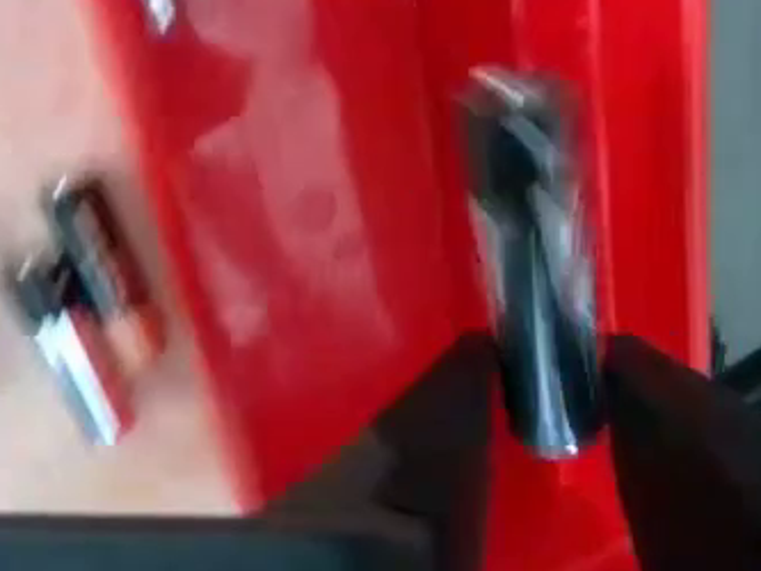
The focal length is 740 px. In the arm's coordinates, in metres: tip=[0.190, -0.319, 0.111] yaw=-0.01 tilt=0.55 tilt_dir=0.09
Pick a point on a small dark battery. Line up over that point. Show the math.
Small dark battery: at (62, 327)
Going straight down, the gripper lands at: (291, 196)
Gap right in the picture ≈ -0.065 m
Gap up in the picture ≈ -0.028 m
Picture right, in the arm's axes = (cos(yaw), sin(yaw)) = (cos(-0.01), sin(-0.01)) = (1.000, -0.010)
Picture up, in the arm's axes = (-sin(yaw), cos(yaw)) = (0.010, 1.000)
Move = gap right · picture right + gap up · picture up = -0.065 · (1.000, -0.010) + (-0.028) · (0.010, 1.000) = (-0.065, -0.027) m
Goal = tip + move = (0.190, -0.319) + (-0.065, -0.027) = (0.125, -0.346) m
Distance to move = √((-0.065)² + (-0.027)²) = 0.070 m
Already lined up (within 0.02 m)? 0.070 ≥ 0.02, so no
